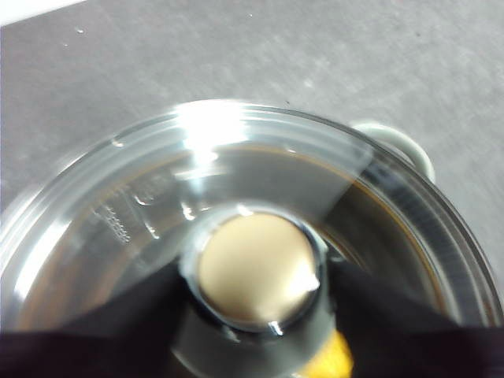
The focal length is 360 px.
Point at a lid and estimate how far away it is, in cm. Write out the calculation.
Location: (120, 214)
Opposite edges: (11, 216), (454, 211)
Apparent size = sqrt((454 - 11)^2 + (216 - 211)^2) = 443 px
True size: about 23.0 cm
Distance from the camera = focal length * true size / apparent size = 360 * 23.0 / 443 = 18.7 cm
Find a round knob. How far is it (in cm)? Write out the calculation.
Location: (256, 263)
Opposite edges: (199, 282), (314, 256)
Apparent size = sqrt((314 - 199)^2 + (282 - 256)^2) = 118 px
True size: about 3.9 cm
Distance from the camera = focal length * true size / apparent size = 360 * 3.9 / 118 = 11.9 cm
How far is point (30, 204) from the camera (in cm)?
18.1
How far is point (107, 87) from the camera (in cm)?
40.0
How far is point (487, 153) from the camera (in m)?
0.388
